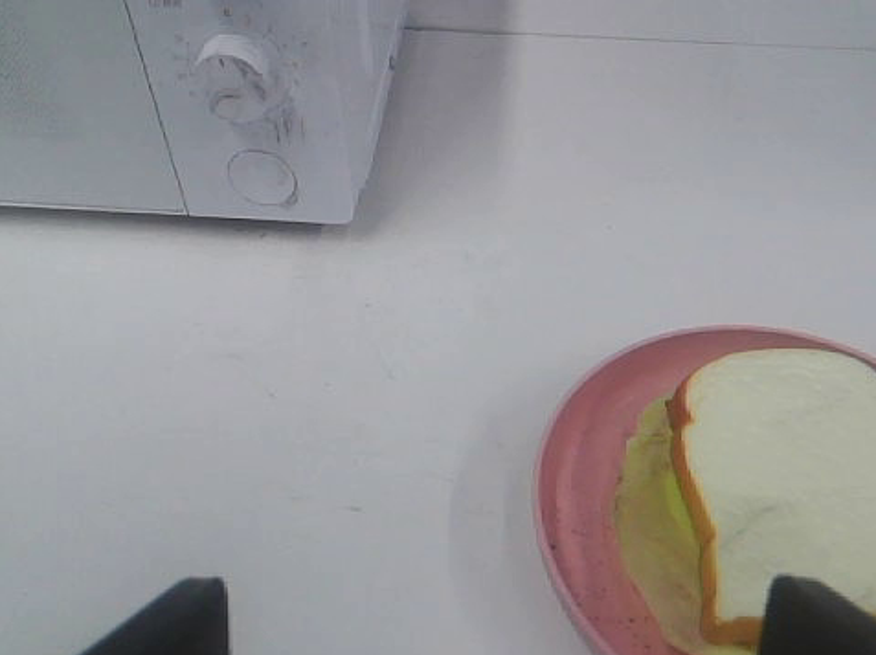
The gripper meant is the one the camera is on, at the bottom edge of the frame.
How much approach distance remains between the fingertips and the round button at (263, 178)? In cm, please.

40.6 cm

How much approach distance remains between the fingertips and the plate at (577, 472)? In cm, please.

27.9 cm

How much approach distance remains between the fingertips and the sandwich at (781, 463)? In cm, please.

24.0 cm

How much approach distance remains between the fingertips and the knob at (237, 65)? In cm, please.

35.4 cm

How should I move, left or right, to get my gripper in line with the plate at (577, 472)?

right

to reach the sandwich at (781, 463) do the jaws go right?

yes

